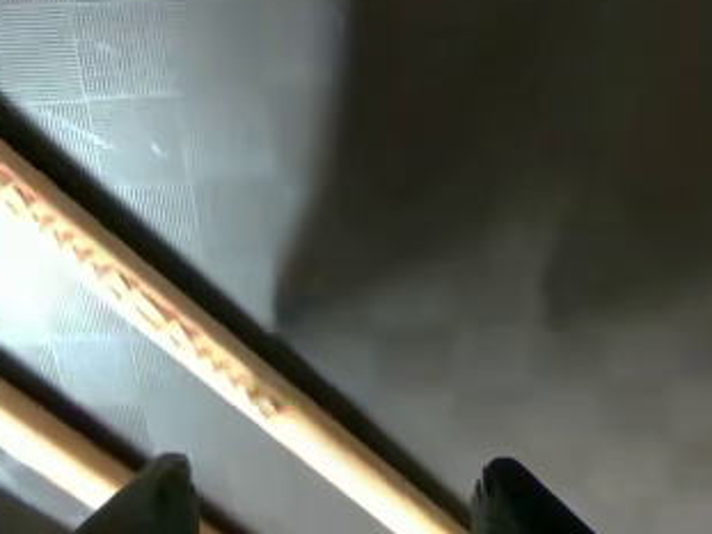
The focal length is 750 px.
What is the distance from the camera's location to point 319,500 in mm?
135

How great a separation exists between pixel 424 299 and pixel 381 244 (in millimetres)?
12

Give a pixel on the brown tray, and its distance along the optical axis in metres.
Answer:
(699,163), 0.108 metres

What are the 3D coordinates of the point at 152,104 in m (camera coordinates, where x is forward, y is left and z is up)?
(0.101, 0.028, 0.022)

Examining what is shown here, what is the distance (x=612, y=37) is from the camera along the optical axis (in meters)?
0.099

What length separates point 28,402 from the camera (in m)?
0.122

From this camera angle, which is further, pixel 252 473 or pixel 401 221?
pixel 252 473

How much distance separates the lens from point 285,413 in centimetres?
12.2

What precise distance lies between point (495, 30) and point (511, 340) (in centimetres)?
4.9

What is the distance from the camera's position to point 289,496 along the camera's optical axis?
13.4 cm

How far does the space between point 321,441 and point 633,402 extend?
0.173 ft

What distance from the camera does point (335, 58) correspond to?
0.099 metres

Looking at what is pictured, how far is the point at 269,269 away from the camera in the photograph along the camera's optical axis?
4.44 inches

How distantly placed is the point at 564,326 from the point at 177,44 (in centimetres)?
7.2

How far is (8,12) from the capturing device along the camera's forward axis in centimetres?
9.4

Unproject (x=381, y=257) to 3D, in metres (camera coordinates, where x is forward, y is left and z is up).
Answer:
(0.113, -0.004, 0.001)

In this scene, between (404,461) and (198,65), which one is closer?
(198,65)
